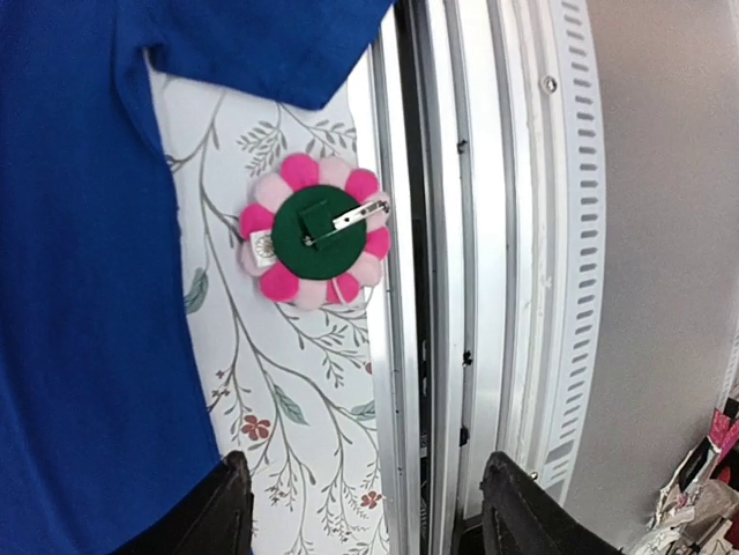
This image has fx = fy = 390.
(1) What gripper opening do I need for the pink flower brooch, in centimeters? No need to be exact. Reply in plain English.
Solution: Close to 7 centimeters.
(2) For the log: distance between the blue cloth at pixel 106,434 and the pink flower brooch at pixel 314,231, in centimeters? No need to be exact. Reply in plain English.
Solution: 15 centimeters
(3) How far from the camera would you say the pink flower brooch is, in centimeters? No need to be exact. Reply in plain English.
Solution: It's roughly 16 centimeters from the lens.
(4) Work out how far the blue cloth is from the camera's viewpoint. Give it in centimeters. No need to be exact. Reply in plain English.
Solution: 16 centimeters from the camera.
